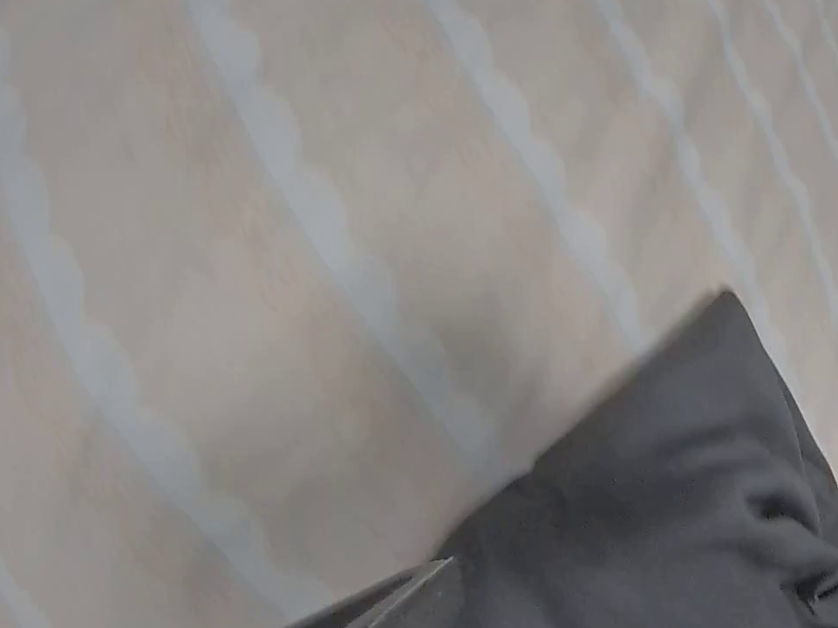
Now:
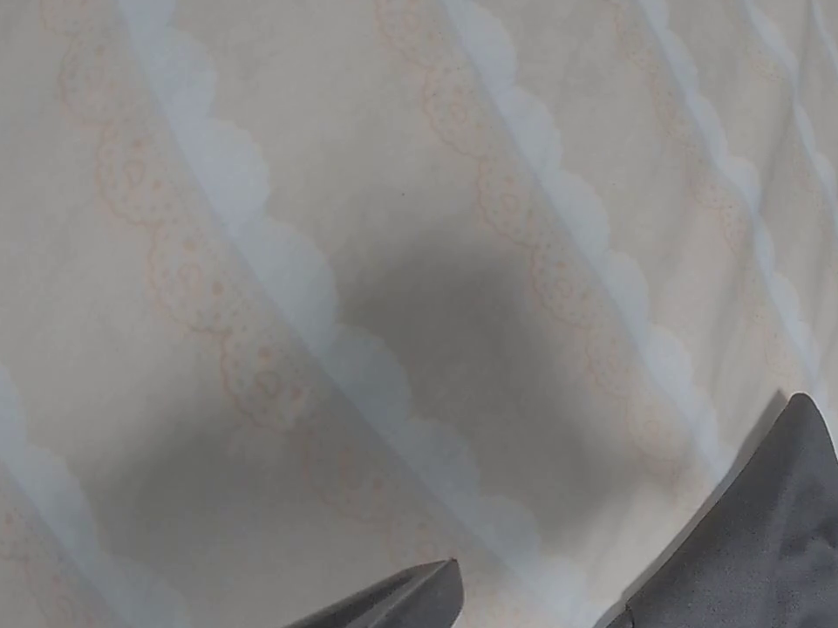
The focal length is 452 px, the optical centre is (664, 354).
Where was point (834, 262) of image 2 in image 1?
[771, 186]
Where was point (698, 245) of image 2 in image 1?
[617, 142]
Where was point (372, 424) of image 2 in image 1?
[309, 239]
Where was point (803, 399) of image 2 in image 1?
[730, 295]
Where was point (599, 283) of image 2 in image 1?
[517, 157]
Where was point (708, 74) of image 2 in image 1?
[632, 10]
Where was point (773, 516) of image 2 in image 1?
[698, 401]
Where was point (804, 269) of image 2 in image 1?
[735, 184]
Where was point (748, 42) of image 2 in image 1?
out of view
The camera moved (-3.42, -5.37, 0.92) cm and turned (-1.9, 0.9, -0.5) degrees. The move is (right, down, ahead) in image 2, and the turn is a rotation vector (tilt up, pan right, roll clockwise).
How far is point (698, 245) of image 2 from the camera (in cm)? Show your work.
Same point in image 1: (617, 142)
Lens distortion: too large to triangulate
Depth ≈ 16.5 cm
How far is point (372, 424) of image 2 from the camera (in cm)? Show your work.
Same point in image 1: (309, 239)
Lens distortion: too large to triangulate
Depth ≈ 9.5 cm
